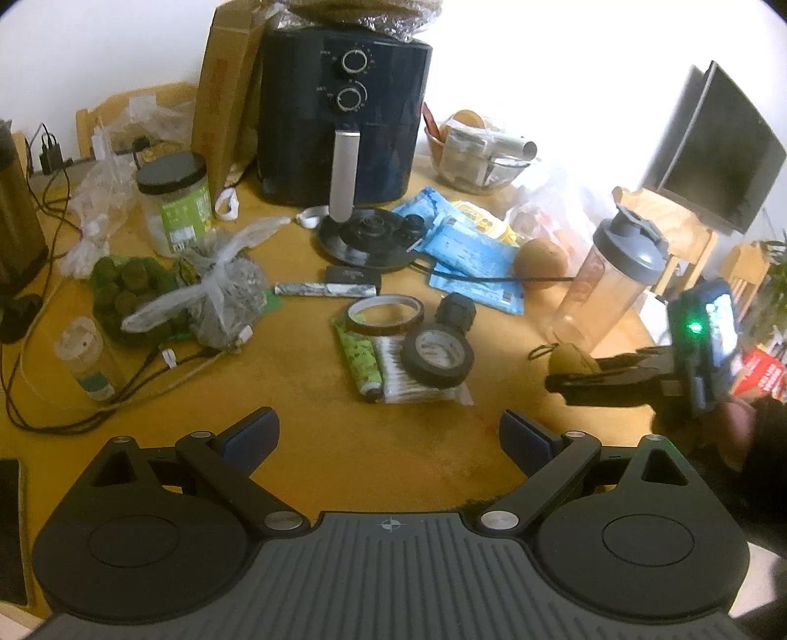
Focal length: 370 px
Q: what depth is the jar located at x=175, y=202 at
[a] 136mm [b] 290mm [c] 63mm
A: [b]
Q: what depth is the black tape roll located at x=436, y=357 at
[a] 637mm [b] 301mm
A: [b]
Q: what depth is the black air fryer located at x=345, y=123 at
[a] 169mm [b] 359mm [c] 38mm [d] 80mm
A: [b]
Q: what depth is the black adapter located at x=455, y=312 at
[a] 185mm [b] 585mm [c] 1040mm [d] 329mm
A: [d]
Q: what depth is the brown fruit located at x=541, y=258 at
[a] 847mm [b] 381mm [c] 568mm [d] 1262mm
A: [b]
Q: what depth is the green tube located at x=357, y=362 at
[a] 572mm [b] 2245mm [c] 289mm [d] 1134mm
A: [c]
